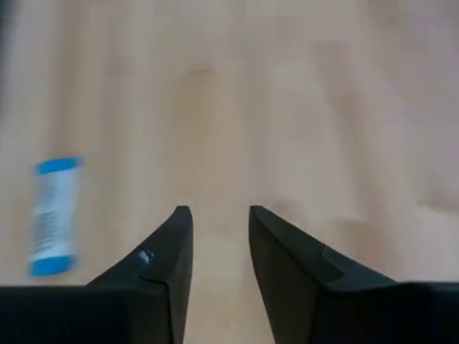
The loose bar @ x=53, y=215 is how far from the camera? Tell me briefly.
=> The range from the camera to the loose bar @ x=53, y=215 is 25.4 cm.
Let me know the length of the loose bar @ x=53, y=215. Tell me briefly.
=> At its longest, the loose bar @ x=53, y=215 measures roughly 9.6 cm.
